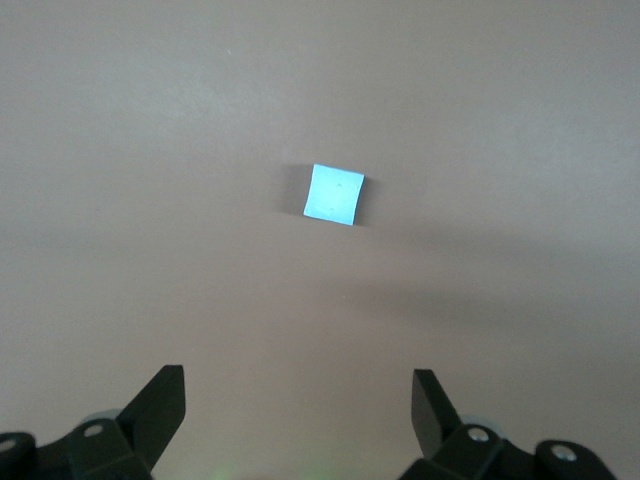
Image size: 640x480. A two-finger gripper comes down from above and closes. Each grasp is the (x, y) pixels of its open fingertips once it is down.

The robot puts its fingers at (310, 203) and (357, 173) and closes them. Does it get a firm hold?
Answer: No

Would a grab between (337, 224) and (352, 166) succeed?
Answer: Yes

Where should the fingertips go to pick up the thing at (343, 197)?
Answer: [[302, 186], [363, 200]]

